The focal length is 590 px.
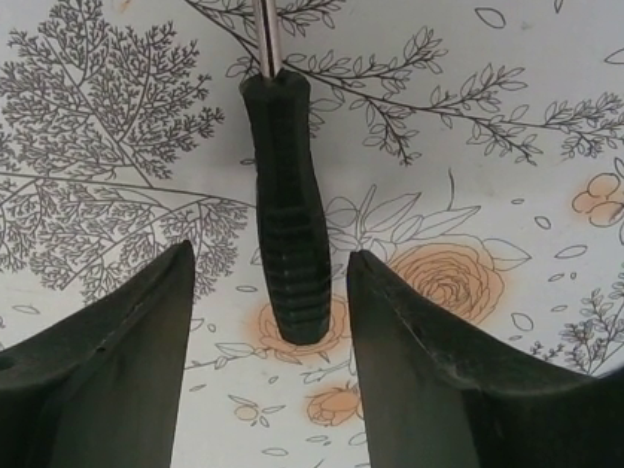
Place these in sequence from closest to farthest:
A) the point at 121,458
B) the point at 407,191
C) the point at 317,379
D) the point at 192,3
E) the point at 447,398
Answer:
the point at 447,398, the point at 121,458, the point at 192,3, the point at 407,191, the point at 317,379

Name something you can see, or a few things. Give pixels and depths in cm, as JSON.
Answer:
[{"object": "screwdriver", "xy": [288, 212], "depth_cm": 14.0}]

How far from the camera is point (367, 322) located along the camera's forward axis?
11.8 cm

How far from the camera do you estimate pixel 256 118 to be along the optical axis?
13.0 centimetres

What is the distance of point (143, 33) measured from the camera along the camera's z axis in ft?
0.418

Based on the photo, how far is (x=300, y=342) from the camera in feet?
0.539

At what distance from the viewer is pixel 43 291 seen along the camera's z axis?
0.168 metres

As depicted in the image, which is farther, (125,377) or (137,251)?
(137,251)

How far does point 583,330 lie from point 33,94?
6.82 inches

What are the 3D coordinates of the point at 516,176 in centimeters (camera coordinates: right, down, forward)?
(5.3, -1.5, 15.6)

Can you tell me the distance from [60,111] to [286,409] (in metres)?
0.123

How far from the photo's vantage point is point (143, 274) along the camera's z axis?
0.395ft

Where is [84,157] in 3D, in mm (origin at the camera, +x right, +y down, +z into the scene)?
(-58, -19, 144)

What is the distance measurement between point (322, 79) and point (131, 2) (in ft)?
0.153

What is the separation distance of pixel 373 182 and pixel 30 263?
98 mm

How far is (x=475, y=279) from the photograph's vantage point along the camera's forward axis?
0.176 metres

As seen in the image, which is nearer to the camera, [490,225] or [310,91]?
[310,91]

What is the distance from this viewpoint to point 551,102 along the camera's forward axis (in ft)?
0.473
